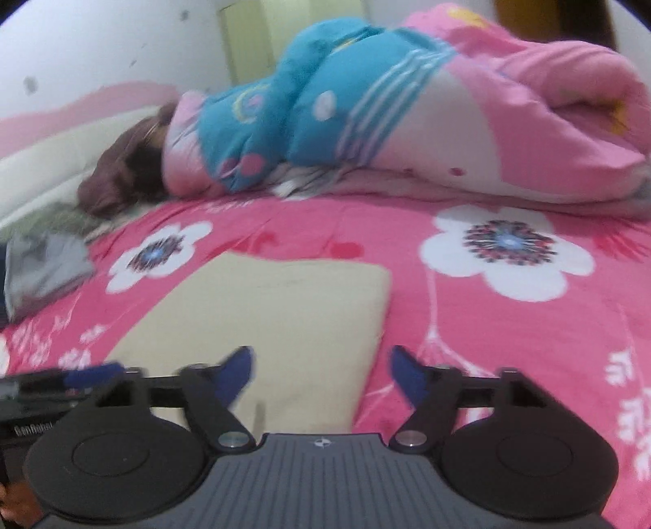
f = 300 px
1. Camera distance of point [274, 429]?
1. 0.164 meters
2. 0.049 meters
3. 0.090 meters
1. 0.164 meters
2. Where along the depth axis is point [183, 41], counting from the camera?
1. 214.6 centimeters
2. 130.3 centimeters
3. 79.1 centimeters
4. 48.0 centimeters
2. 130.3 centimeters
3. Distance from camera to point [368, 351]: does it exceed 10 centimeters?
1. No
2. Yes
2. Yes
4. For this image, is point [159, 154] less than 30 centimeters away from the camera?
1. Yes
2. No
2. No
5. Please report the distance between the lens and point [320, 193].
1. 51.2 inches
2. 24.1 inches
2. 24.1 inches
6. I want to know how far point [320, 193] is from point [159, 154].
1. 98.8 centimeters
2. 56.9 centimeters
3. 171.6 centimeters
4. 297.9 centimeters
2. 56.9 centimeters
